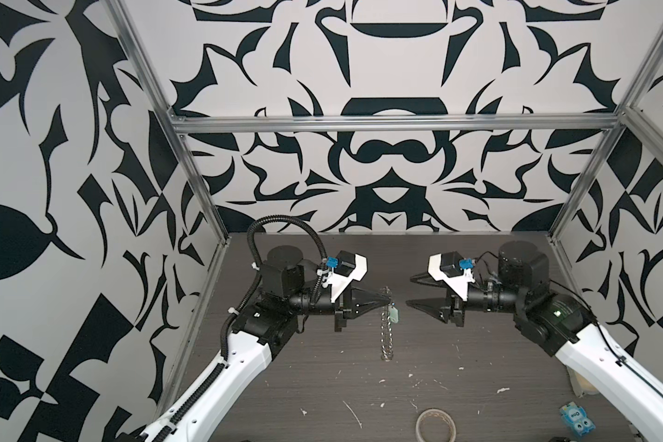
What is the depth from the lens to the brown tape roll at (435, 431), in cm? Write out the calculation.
True size ≈ 10.0 cm
Edge pixels: (414, 431), (456, 431)
Size in pixels = 456 − 414 = 42 px
Focal length ≈ 350 px
Depth = focal length × true size / size in pixels = 350 × 10.0 / 42 = 83.3 cm
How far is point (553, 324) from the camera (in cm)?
49.3
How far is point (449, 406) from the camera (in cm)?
86.9
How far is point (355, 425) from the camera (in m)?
0.837
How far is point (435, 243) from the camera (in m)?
1.252
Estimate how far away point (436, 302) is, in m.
0.582
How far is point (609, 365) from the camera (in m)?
0.458
